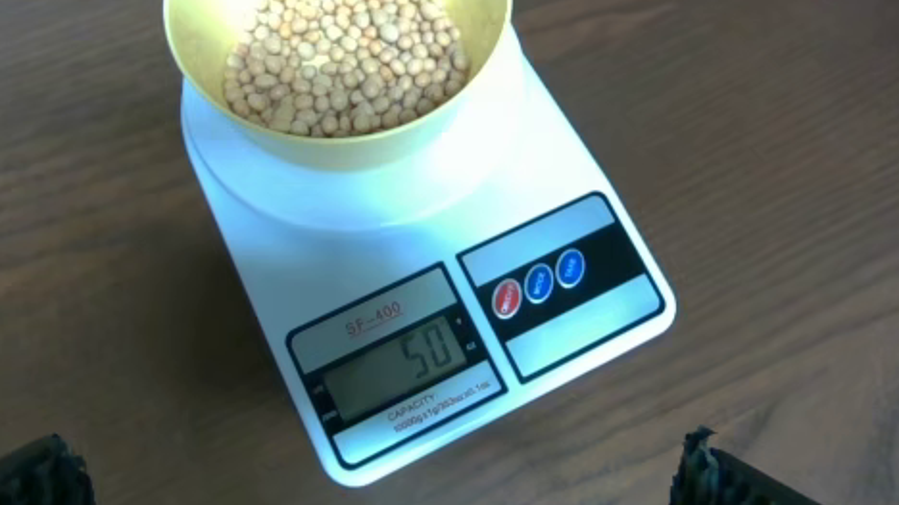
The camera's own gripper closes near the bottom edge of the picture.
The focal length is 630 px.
**What distance is the LCD display at (400, 363) from the camera at? Use centimetres.**
About 23.4 cm.

**How far to go forward till I'm level with the small round pale-yellow bowl at (481, 14)? Use centimetres.**
About 18.0 cm.

**Please report the left/right offset of the small round pale-yellow bowl at (481, 14) from the gripper. Use centimetres.**
3.6 cm right.

**What is the lateral distance, with direction, from the gripper tips to the white rounded-rectangular digital kitchen scale at (583, 333)? Use centimetres.**
7.7 cm right.

**Is the white rounded-rectangular digital kitchen scale at (583, 333) beyond where the jaws end up after a 6.7 cm advance along their pointing direction? Return a boolean.**
True

